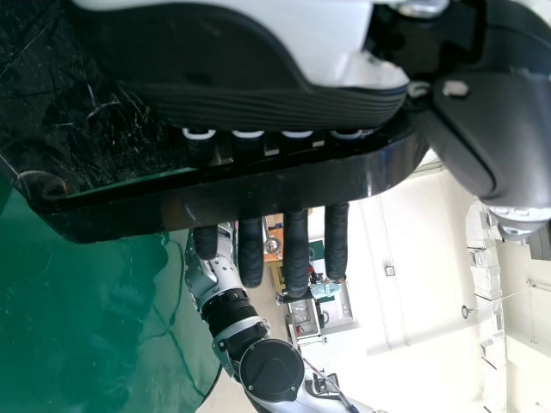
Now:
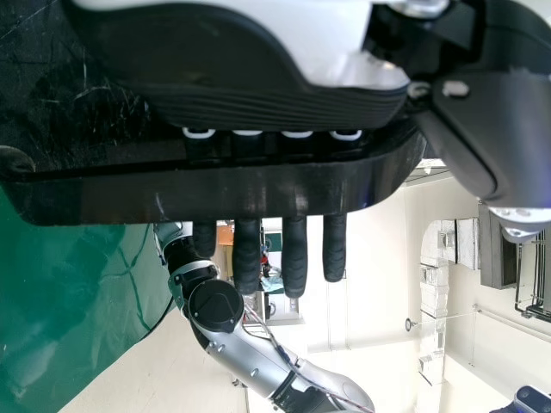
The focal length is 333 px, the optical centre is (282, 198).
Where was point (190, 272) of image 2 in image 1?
[235, 335]
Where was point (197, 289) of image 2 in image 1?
[247, 356]
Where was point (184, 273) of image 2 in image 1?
[229, 337]
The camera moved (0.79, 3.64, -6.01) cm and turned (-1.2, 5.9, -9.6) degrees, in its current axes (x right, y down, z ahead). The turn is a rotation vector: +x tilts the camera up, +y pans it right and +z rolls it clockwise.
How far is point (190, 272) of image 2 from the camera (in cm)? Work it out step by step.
Same point in image 1: (235, 335)
Lens distortion: too large to triangulate
Depth by eye ~ 39.3 cm
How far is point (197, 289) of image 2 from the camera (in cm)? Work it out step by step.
Same point in image 1: (247, 356)
Lens distortion: too large to triangulate
Depth by eye ~ 37.2 cm
